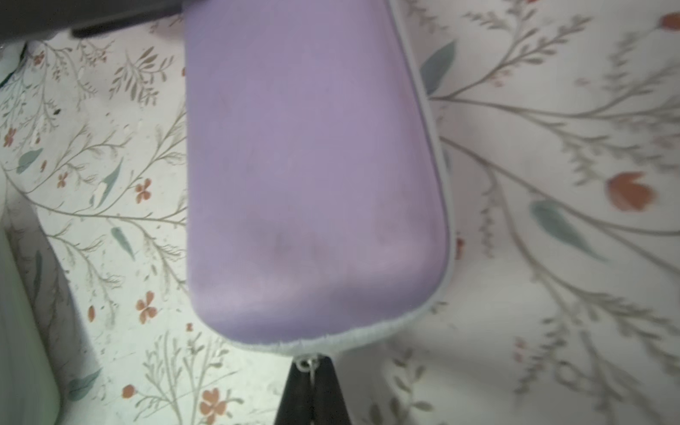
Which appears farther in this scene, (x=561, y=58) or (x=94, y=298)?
(x=94, y=298)

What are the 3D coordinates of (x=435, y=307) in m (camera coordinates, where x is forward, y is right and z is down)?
(0.103, 0.032, 0.030)

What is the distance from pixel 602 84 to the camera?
4.15 inches

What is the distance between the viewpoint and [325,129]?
8.3 cm

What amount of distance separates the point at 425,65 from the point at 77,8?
0.123 m

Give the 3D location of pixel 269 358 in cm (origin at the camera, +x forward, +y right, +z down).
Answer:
(11.4, -2.9, 5.5)

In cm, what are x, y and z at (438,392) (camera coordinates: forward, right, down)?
(9.7, 3.1, 5.4)

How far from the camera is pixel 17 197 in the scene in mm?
200

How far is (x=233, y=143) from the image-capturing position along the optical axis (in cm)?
9.0

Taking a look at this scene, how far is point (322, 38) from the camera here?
9.1cm

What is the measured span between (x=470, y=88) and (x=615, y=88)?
0.043 m

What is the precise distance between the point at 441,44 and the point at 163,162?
15.5 cm

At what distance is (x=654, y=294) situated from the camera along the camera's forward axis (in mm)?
89

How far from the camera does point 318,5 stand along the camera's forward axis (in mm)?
95

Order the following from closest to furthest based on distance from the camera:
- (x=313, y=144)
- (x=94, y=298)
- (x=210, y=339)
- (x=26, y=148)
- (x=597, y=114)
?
(x=313, y=144) < (x=597, y=114) < (x=210, y=339) < (x=94, y=298) < (x=26, y=148)

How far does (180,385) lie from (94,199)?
0.417 feet

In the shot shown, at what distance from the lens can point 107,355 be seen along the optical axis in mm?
139

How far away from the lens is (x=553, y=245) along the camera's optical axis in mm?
98

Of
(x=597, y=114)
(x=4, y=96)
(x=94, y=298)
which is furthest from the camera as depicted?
(x=4, y=96)

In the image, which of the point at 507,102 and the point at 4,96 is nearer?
the point at 507,102

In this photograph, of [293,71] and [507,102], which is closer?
[293,71]

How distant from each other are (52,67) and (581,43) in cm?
36.8

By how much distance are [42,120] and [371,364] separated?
1.004 feet
